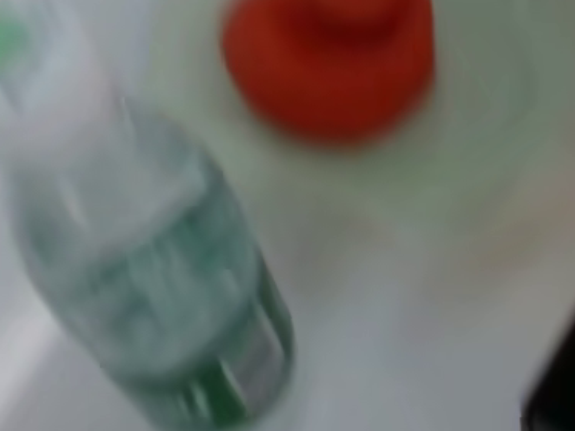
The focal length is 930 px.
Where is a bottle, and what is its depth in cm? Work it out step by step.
Position in the image: (132, 256)
Edge pixels: (26, 267), (215, 164)
Size in pixels = √((215 - 26)² + (267 - 164)²) = 215 px
Actual size ≈ 5.6 cm
Distance from the camera = focal length × actual size / size in pixels = 930 × 5.6 / 215 = 24.2 cm
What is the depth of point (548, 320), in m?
0.351
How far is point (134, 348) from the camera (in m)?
0.255
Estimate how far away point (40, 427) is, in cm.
35.8
